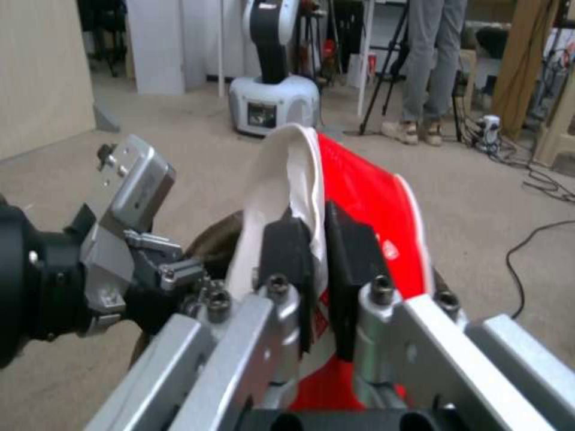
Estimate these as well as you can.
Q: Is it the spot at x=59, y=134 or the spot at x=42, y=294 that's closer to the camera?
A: The spot at x=42, y=294.
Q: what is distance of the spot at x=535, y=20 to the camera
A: The spot at x=535, y=20 sits about 1.88 m away.
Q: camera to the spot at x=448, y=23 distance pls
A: Looks like 1.57 m.
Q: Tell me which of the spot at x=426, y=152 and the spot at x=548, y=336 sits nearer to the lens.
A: The spot at x=548, y=336 is in front.
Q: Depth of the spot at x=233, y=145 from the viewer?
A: Approximately 1.50 m.
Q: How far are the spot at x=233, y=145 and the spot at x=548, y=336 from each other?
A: 1.29 m or so.
